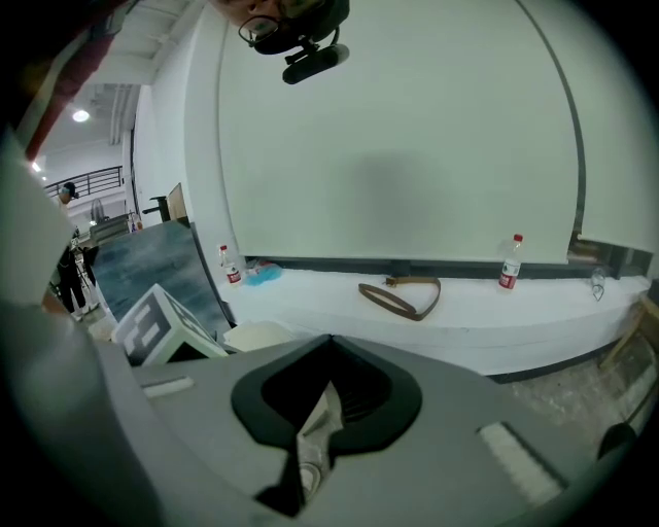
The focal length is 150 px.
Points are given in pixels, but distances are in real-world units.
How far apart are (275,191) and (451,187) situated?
2.217 ft

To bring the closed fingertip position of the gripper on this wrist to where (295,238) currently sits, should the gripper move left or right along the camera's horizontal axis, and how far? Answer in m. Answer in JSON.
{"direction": "left", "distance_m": 0.156}

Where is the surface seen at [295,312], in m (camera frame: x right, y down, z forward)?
(-0.139, 0.201, 0.566)

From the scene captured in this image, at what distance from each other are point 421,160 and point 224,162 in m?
0.943

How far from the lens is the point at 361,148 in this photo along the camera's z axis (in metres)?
0.449

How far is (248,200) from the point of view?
0.701 m

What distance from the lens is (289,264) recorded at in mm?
883

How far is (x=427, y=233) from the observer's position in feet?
1.561

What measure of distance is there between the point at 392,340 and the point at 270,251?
2.214ft

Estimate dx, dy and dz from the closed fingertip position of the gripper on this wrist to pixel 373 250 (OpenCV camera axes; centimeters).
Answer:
(16.5, -8.9, 46.4)

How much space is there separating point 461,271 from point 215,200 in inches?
49.76

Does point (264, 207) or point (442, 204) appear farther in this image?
point (264, 207)

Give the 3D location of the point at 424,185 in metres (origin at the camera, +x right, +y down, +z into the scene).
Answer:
(0.300, -0.239, 0.425)

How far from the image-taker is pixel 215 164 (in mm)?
671

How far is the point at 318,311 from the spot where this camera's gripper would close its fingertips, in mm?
440

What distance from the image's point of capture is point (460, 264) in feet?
1.756

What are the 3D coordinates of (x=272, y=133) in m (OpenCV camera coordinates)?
(-0.252, -0.542, 0.527)

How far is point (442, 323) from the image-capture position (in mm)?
371

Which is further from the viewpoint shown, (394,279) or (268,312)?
(268,312)

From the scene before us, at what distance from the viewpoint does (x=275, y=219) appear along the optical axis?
68.2 centimetres

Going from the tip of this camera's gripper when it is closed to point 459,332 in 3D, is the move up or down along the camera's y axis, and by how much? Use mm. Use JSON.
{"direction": "down", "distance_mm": 157}

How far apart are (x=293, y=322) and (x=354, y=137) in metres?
0.724

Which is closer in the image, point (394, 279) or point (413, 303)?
point (413, 303)

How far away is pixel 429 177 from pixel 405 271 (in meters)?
0.357

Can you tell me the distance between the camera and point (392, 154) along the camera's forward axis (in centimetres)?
42.4

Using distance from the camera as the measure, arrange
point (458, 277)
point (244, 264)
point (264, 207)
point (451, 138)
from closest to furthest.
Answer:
point (451, 138), point (458, 277), point (264, 207), point (244, 264)

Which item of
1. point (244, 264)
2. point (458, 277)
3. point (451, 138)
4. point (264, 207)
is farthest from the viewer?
point (244, 264)
